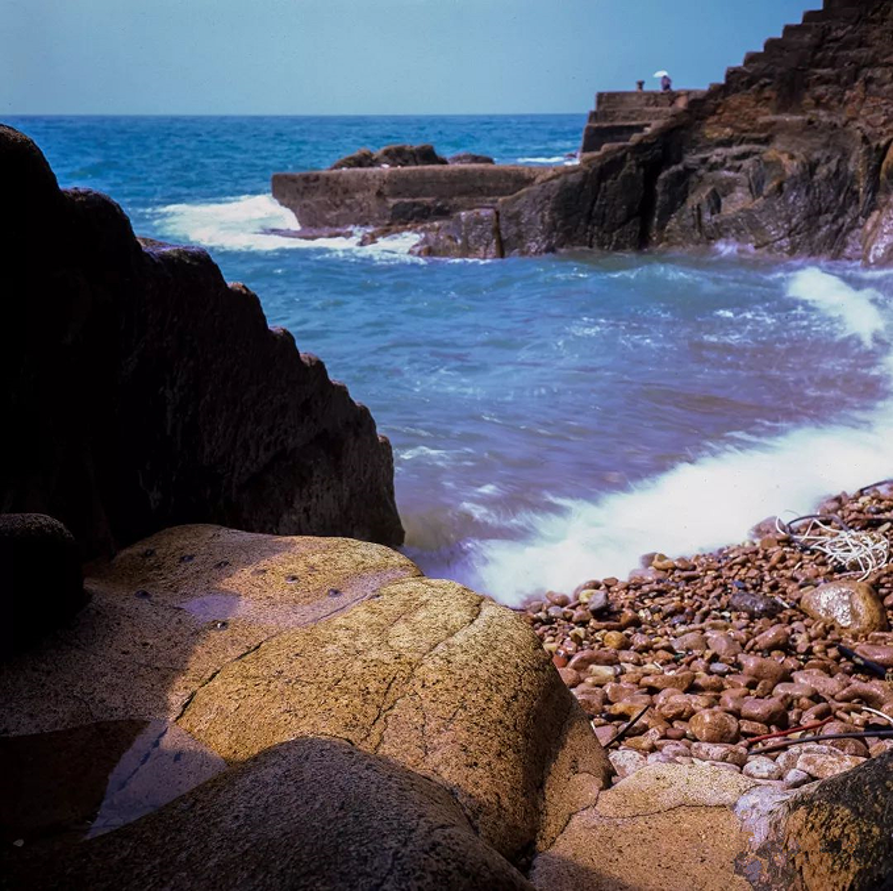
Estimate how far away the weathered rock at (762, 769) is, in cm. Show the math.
Endpoints: (742, 768), (782, 771)
Actual size ≈ 13.2 cm
Size in pixels = √((782 - 742)² + (771 - 768)²) = 40 px
Focal length ≈ 950 px
Depth = focal length · actual size / size in pixels = 950 · 13.2 / 40 = 313.5 cm
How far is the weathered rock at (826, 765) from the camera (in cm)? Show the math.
Endpoints: (798, 758), (865, 760)
Actual size ≈ 21.5 cm
Size in pixels = √((865 - 798)² + (760 - 758)²) = 67 px
Depth = focal length · actual size / size in pixels = 950 · 21.5 / 67 = 304.9 cm
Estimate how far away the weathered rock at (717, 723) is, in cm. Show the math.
Endpoints: (688, 725), (739, 725)
Actual size ≈ 19.6 cm
Size in pixels = 739 - 688 = 51 px
Depth = focal length · actual size / size in pixels = 950 · 19.6 / 51 = 365.1 cm
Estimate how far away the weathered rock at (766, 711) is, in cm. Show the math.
Endpoints: (740, 710), (787, 712)
Actual size ≈ 18.4 cm
Size in pixels = √((787 - 740)² + (712 - 710)²) = 47 px
Depth = focal length · actual size / size in pixels = 950 · 18.4 / 47 = 371.9 cm
